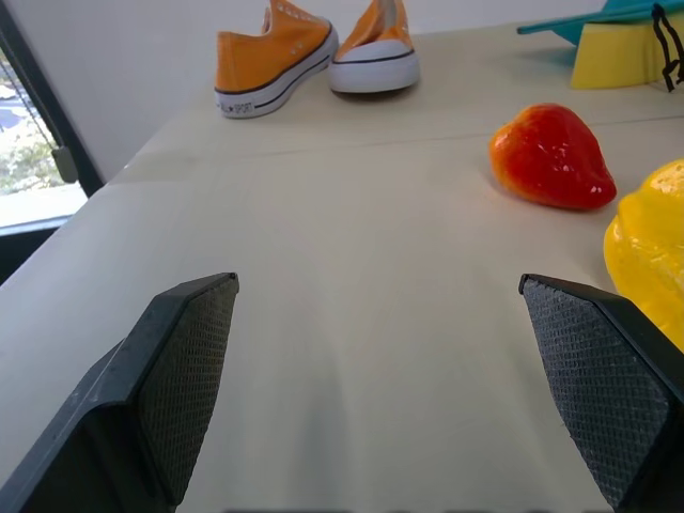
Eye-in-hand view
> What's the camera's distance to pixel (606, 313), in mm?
71 mm, roughly.
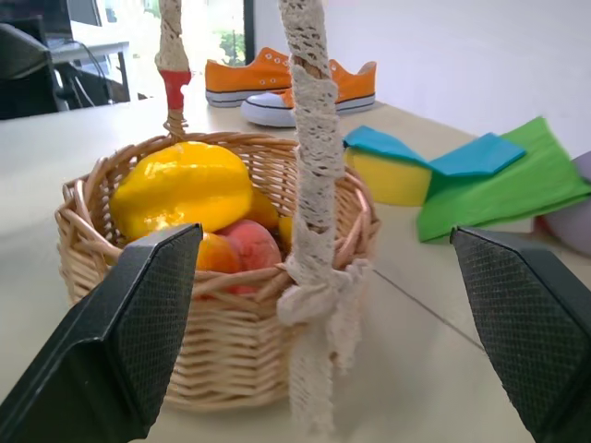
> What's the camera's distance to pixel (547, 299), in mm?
64 mm, roughly.
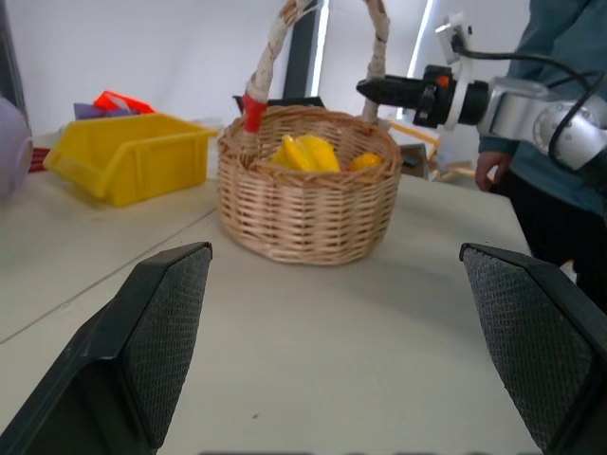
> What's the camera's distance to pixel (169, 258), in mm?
81 mm, roughly.
